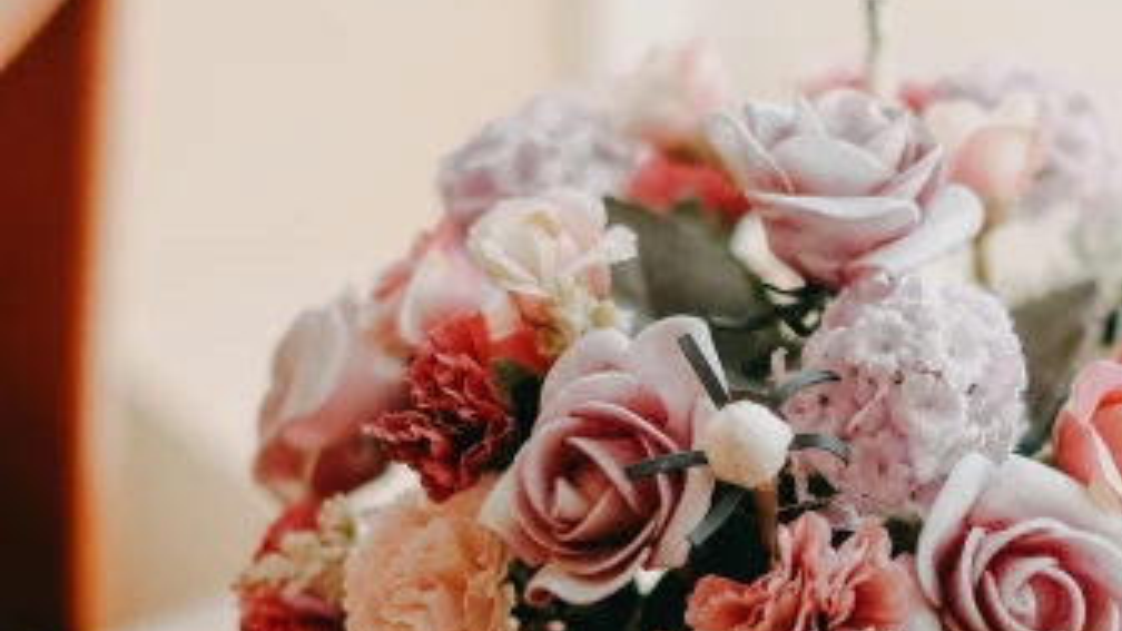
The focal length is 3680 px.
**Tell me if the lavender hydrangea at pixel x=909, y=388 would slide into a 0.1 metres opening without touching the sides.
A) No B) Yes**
B

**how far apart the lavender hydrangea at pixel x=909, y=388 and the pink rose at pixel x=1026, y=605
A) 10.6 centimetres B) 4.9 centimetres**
B

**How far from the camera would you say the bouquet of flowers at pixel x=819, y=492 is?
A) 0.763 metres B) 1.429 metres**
A

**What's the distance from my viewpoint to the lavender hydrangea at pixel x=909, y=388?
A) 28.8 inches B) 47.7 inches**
A

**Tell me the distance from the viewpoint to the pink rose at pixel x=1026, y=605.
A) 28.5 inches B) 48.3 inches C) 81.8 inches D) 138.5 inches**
A

